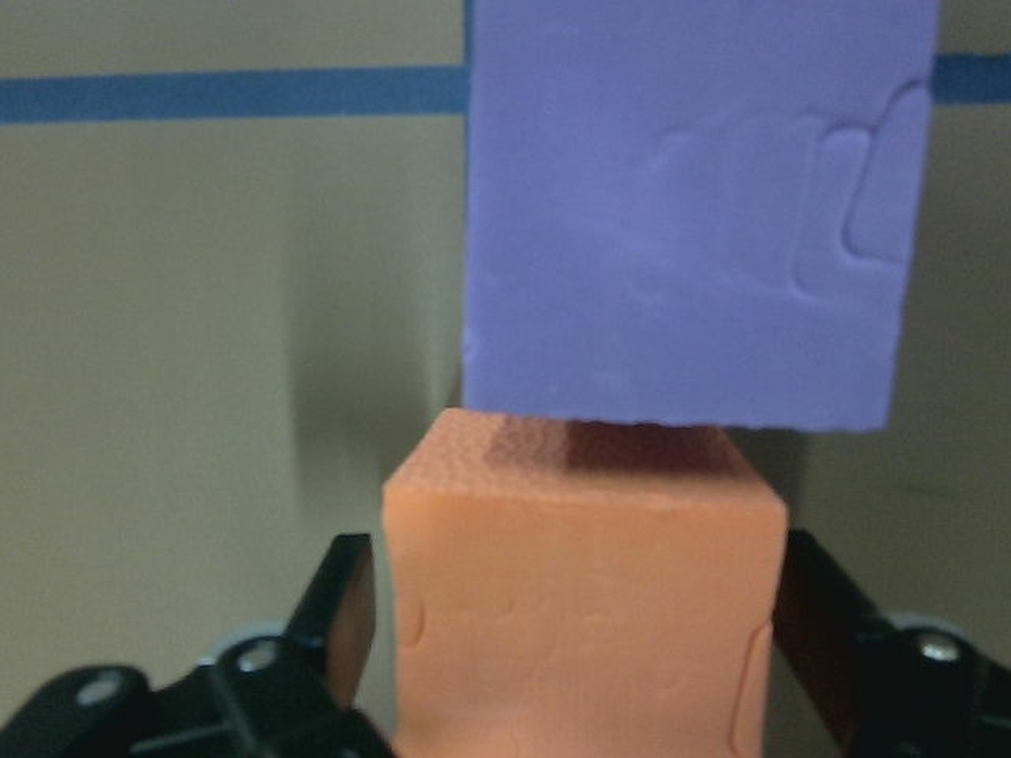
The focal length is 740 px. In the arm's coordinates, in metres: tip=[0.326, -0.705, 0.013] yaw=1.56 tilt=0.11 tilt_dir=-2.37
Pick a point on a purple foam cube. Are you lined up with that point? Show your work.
Purple foam cube: at (695, 207)
Where the gripper would land: (571, 555)
Gap right in the picture: about 0.018 m
Gap up in the picture: about 0.067 m
Picture right, in the arm's axes = (cos(yaw), sin(yaw)) = (cos(1.56), sin(1.56)) = (0.011, 1.000)
Picture up, in the arm's axes = (-sin(yaw), cos(yaw)) = (-1.000, 0.011)
Move = gap right * picture right + gap up * picture up = 0.018 * (0.011, 1.000) + 0.067 * (-1.000, 0.011) = (-0.067, 0.019) m
Goal = tip + move = (0.326, -0.705) + (-0.067, 0.019) = (0.259, -0.686) m
Distance to move = sqrt((-0.067)^2 + 0.019^2) = 0.070 m
Lined up (within 0.02 m)? 0.070 >= 0.02, so no
